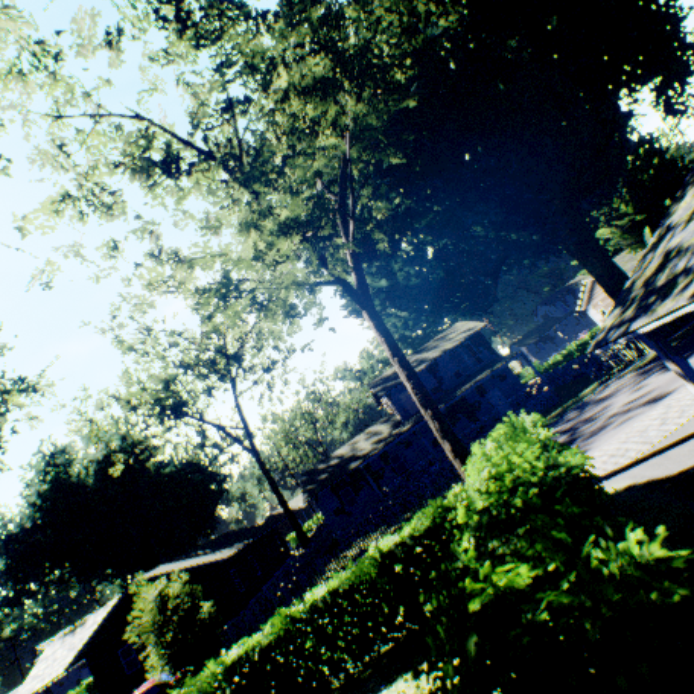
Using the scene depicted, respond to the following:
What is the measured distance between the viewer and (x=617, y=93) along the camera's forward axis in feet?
115

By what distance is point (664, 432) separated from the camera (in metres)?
15.6

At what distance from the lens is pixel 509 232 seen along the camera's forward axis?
31651mm

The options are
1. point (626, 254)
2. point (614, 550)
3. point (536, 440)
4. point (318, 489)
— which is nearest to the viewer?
point (614, 550)

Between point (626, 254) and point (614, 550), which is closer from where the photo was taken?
point (614, 550)

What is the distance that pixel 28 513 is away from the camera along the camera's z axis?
54.8 metres

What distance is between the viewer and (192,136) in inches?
638

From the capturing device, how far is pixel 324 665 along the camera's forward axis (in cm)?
1431

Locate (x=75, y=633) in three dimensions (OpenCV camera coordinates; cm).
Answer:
(-2041, 2119, 3759)

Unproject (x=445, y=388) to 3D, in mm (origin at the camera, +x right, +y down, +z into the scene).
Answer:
(8382, 3400, 43411)

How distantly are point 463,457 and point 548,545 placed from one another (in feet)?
46.1

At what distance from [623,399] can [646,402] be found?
3.51 m

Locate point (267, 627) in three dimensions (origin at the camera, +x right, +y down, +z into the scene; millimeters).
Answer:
(-2300, 7782, 14416)

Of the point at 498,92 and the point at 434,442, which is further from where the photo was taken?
the point at 434,442

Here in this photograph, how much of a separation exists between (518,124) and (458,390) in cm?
2004

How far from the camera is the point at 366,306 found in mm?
19107

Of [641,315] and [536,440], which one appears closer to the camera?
[641,315]

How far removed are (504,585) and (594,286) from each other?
50.8m

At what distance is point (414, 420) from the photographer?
39717 millimetres

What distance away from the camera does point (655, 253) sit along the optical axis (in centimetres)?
846

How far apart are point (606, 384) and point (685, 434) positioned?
17102 millimetres

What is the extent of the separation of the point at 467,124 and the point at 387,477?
28.0m

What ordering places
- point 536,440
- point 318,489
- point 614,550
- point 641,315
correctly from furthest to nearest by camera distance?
point 318,489, point 536,440, point 641,315, point 614,550
